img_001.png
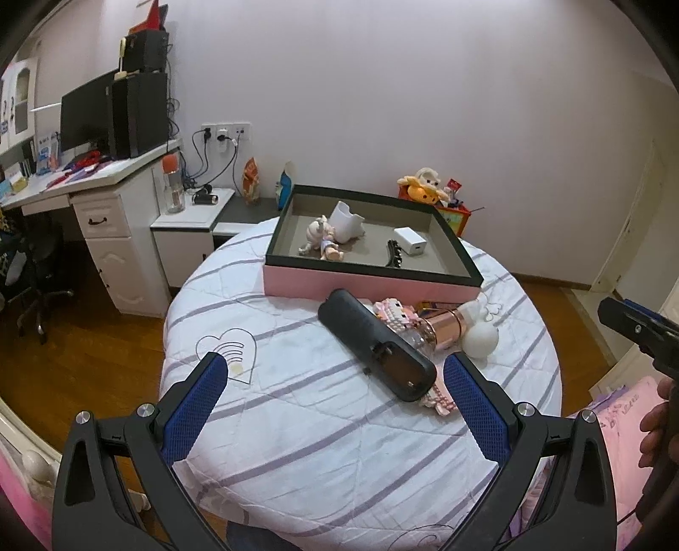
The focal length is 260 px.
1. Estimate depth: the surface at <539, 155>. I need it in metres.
approx. 1.113 meters
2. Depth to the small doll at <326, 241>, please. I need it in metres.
approx. 0.365 meters
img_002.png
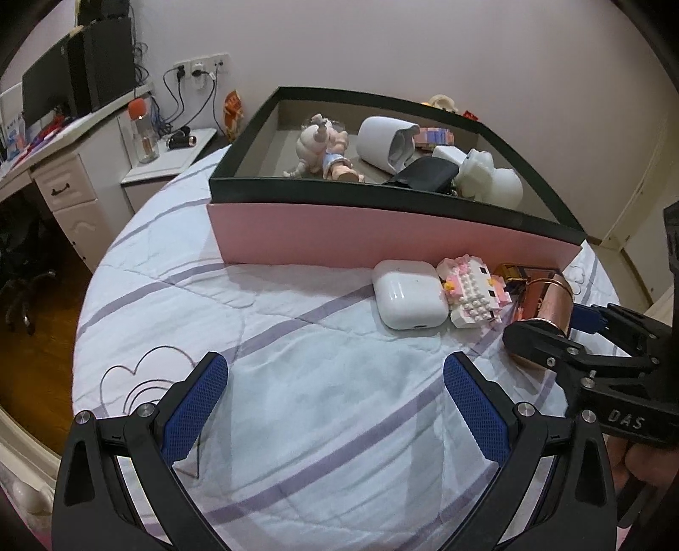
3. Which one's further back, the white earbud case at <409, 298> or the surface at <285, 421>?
the white earbud case at <409, 298>
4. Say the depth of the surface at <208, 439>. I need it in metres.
approx. 0.092 meters
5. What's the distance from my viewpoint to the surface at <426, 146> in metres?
approx. 0.269 meters
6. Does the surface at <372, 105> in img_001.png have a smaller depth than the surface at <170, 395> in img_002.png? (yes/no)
no
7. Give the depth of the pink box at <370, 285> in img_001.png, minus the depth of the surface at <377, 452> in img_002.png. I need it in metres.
0.213 meters
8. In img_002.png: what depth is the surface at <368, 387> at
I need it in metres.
approx. 0.118 meters
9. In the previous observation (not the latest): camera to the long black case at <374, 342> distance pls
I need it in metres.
approx. 0.248 meters
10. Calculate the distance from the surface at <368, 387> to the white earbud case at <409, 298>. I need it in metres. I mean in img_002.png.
approx. 0.051 meters
